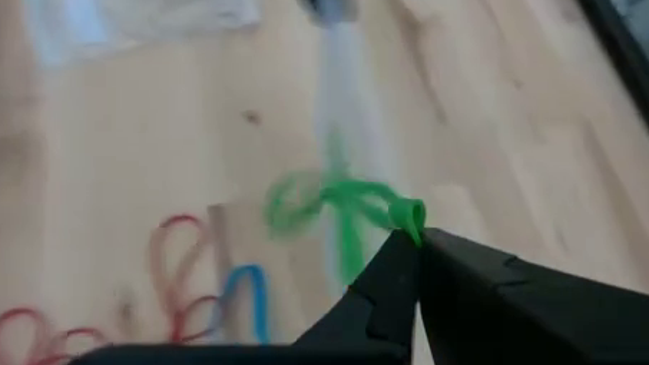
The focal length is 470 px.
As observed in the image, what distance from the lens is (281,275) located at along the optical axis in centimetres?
28.8

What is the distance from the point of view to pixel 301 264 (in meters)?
0.292

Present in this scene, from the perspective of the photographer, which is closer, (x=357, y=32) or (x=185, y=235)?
(x=185, y=235)

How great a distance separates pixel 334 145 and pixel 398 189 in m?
0.055

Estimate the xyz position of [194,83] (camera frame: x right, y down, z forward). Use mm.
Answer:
(-91, -70, 335)

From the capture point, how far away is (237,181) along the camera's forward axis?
309 mm

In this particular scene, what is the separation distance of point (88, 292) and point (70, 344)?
0.027m

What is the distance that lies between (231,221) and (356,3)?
21.3 centimetres

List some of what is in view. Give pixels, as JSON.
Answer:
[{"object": "green rubber band", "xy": [407, 218]}]

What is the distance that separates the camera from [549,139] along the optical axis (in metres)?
0.351

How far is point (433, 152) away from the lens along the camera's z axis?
13.17 inches

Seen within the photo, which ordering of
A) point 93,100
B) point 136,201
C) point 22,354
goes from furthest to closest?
point 93,100, point 136,201, point 22,354

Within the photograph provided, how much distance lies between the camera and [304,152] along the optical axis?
1.059 ft

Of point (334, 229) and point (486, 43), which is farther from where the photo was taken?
point (486, 43)

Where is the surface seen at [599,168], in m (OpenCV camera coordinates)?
(0.217, -0.011, 0.346)

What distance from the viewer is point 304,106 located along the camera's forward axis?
33.8 cm

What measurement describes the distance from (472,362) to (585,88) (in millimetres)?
384

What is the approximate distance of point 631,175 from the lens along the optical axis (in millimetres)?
346
